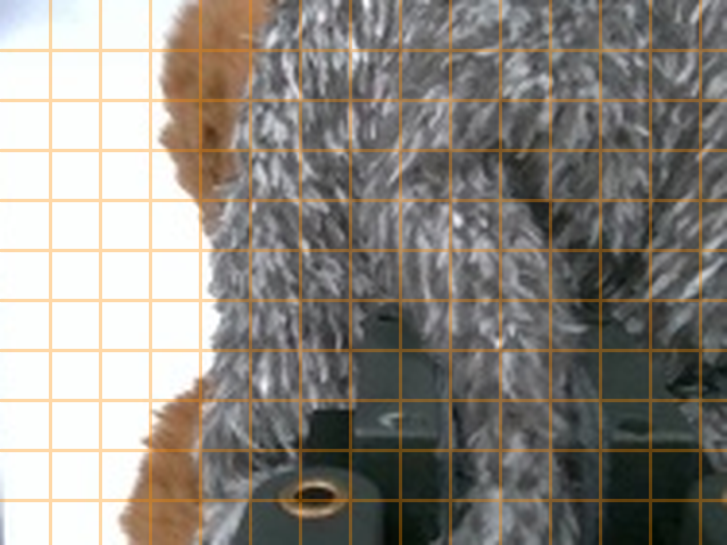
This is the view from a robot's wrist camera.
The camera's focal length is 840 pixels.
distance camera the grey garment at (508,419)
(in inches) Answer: 3.2
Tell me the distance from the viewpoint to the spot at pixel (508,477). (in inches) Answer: 3.1
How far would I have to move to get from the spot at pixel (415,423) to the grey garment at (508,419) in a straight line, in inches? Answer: 0.4
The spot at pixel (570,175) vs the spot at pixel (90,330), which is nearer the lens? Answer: spot at pixel (570,175)
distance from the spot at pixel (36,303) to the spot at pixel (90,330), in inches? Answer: 0.9
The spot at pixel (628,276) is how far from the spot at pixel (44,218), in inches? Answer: 9.6
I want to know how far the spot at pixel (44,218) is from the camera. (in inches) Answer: 11.6
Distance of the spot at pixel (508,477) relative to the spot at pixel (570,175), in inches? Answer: 1.4
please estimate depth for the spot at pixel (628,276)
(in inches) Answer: 3.8
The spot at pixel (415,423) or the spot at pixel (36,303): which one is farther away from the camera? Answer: spot at pixel (36,303)
